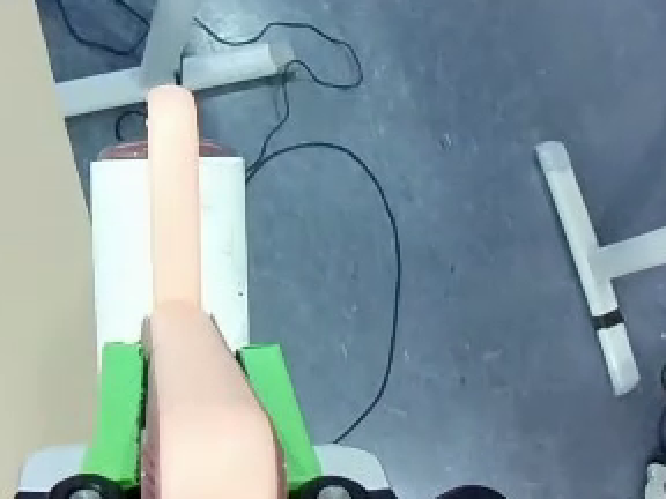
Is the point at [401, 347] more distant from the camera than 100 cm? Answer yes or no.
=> Yes.
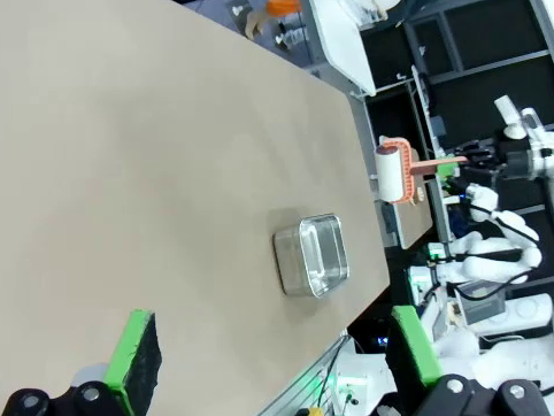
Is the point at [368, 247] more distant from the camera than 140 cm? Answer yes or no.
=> No.
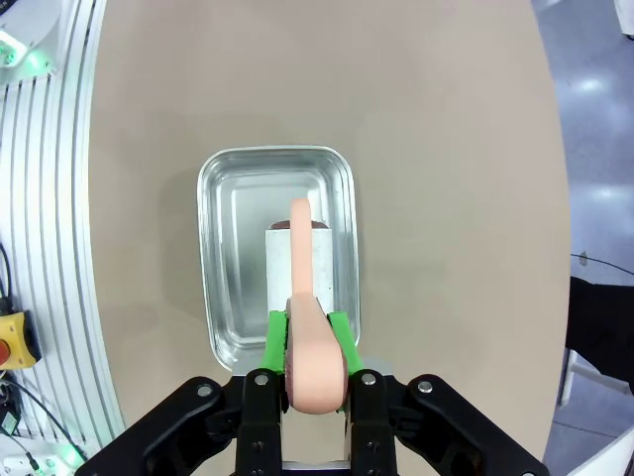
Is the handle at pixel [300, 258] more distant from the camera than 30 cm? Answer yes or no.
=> No.
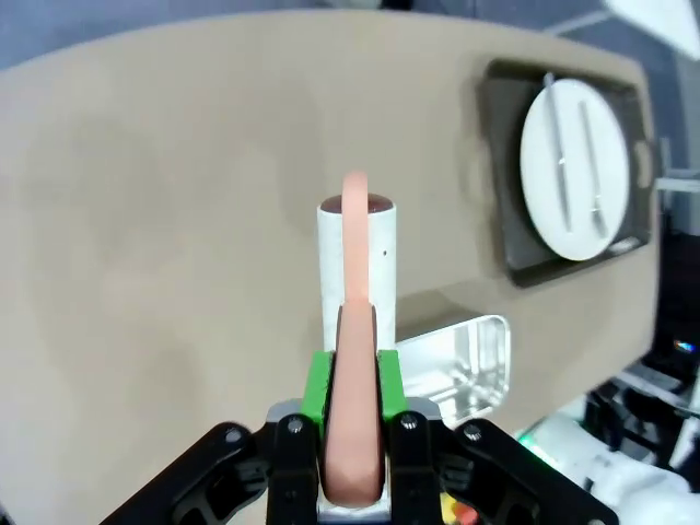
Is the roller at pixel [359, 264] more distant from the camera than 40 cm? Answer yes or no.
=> No.
